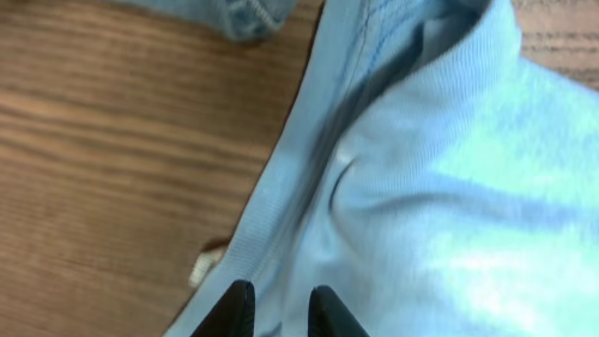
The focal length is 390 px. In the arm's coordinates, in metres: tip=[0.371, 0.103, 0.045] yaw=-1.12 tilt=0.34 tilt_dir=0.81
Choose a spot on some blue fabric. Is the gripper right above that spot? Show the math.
Blue fabric: pixel (459, 197)
Going straight down, the gripper lands at: (298, 239)
Gap right in the picture ≈ 0.054 m
Gap up in the picture ≈ 0.017 m
Picture right, in the arm's axes = (cos(yaw), sin(yaw)) = (cos(-1.12), sin(-1.12)) = (0.436, -0.900)
Picture up, in the arm's axes = (-sin(yaw), cos(yaw)) = (0.900, 0.436)
Move = gap right × picture right + gap up × picture up = 0.054 × (0.436, -0.900) + 0.017 × (0.900, 0.436) = (0.039, -0.041) m
Goal = tip + move = (0.371, 0.103) + (0.039, -0.041) = (0.410, 0.062) m
Distance to move = √(0.039² + (-0.041)²) = 0.057 m
Lined up (within 0.02 m)? 0.057 ≥ 0.02, so no
